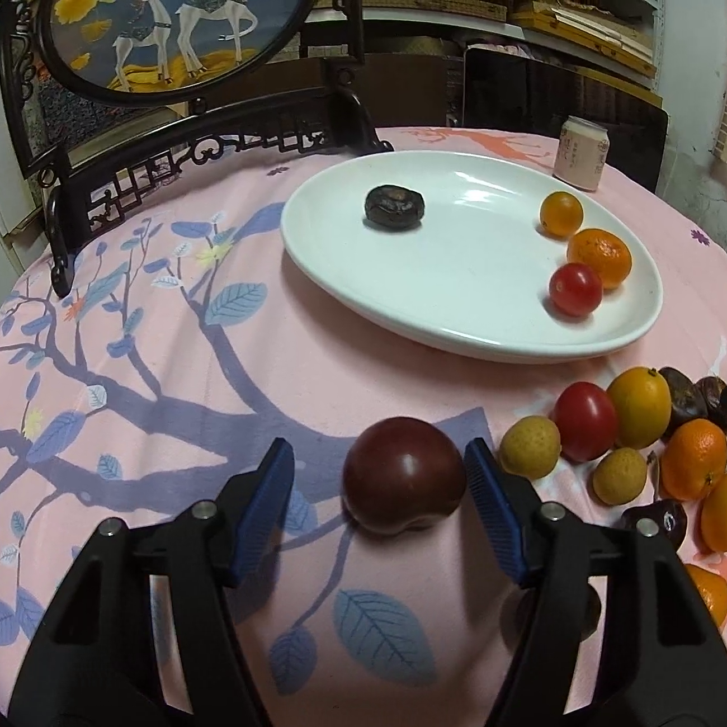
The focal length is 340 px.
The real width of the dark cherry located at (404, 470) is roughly 38mm.
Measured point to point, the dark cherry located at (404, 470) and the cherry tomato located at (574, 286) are 134mm apart.
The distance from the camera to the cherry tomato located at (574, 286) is 158mm.
